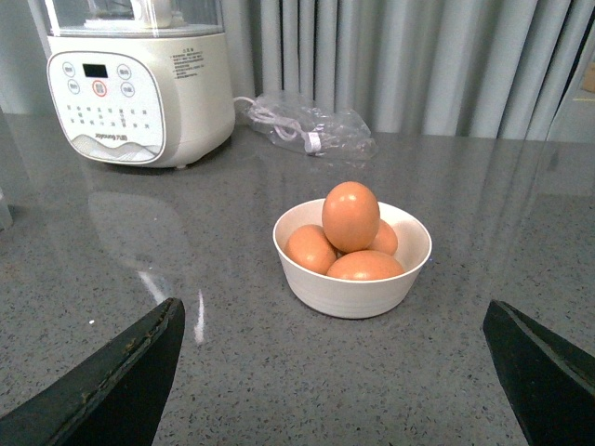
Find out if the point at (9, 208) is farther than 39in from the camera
no
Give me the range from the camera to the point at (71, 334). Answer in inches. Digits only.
9.8
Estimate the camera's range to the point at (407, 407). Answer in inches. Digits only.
8.1
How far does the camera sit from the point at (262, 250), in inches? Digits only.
13.2
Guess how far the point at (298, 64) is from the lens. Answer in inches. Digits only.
24.6
